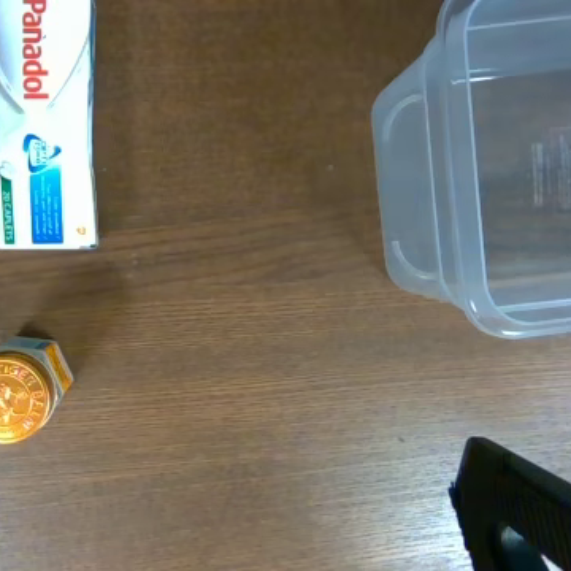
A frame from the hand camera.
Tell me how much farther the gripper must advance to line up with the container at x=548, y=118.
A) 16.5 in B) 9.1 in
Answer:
B
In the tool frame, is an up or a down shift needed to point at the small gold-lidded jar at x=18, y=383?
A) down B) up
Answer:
A
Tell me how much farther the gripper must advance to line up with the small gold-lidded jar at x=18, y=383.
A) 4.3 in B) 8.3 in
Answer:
A
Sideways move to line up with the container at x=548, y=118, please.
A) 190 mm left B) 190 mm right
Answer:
B
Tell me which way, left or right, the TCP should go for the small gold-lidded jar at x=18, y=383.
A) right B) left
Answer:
B
